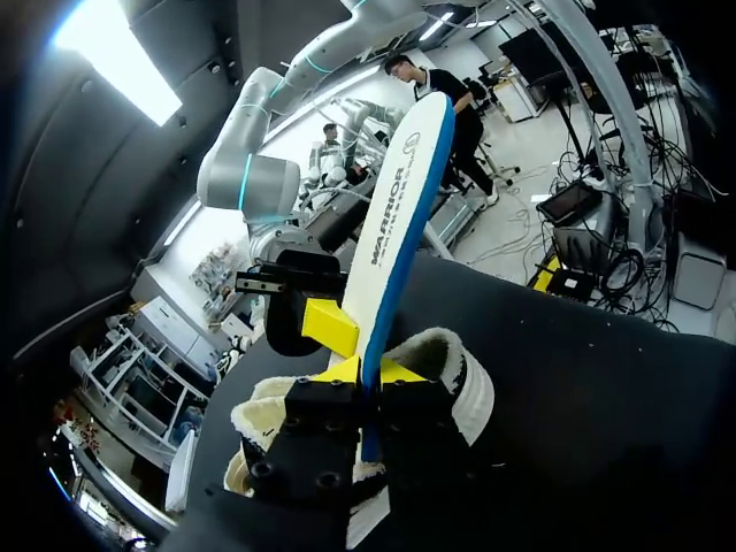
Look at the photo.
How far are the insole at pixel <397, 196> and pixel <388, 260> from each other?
Close to 2.8 cm.
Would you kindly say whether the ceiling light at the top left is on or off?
It is on.
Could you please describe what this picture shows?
A gripper with yellow tips holds a white and blue insole above a white shoe on a dark table, with robot arms and people in a cluttered lab behind.
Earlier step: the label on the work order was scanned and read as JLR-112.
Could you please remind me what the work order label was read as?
The work order label was read as JLR-112.
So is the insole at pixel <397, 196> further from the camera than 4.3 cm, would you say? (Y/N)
Y
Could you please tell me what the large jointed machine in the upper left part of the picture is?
It is a light grey robotic arm with glowing teal rings.
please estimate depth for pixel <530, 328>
It's roughly 14.5 cm from the lens.
